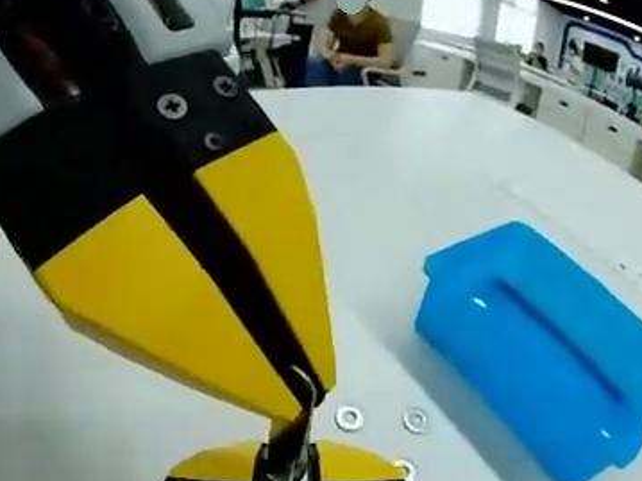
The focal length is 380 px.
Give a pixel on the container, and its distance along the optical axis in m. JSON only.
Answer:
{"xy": [546, 347], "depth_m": 0.230}

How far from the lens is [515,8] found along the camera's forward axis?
4.620 meters

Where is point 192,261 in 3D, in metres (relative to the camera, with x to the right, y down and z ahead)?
(-0.019, 0.003, 0.055)

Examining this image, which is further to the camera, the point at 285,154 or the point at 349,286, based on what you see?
the point at 349,286

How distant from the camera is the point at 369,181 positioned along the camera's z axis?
415mm

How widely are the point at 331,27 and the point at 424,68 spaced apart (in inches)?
54.14

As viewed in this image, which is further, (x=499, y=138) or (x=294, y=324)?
(x=499, y=138)

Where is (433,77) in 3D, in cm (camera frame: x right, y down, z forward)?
(101.2, -142.6, 301.1)

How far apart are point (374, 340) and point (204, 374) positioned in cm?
19.0

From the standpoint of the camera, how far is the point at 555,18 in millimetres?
4542

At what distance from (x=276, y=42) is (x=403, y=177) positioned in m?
2.040

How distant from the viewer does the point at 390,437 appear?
0.577 ft

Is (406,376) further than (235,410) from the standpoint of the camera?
Yes

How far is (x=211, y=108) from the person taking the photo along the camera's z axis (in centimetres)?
6.6

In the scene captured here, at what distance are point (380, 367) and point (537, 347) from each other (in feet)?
0.397

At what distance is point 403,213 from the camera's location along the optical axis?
0.363 meters

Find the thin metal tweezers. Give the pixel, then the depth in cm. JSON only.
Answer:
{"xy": [283, 462], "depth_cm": 8.9}

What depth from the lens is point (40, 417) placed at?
14.8 cm

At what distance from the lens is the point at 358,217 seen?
0.348m
